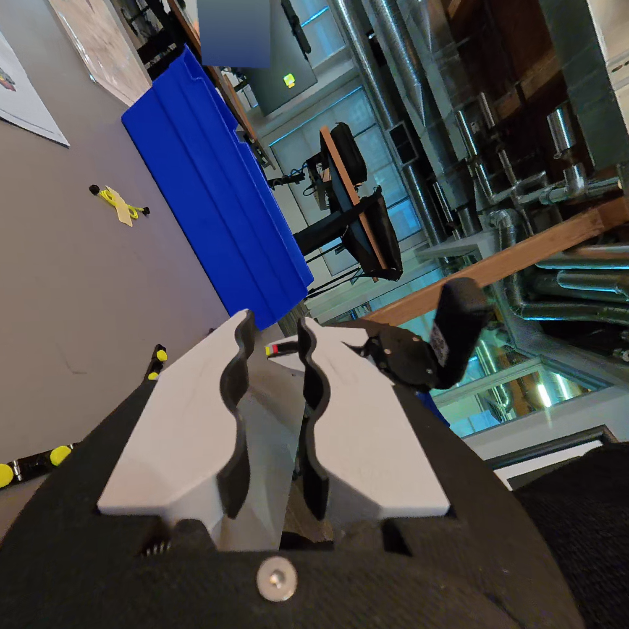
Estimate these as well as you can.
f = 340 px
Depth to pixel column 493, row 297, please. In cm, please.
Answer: 469.2cm
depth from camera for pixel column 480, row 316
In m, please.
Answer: 0.276m
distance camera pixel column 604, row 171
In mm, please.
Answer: 2751mm
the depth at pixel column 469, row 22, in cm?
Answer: 408.5cm
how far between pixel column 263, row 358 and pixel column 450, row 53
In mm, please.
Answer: 4952mm
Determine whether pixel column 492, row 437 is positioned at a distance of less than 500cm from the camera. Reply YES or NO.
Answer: YES
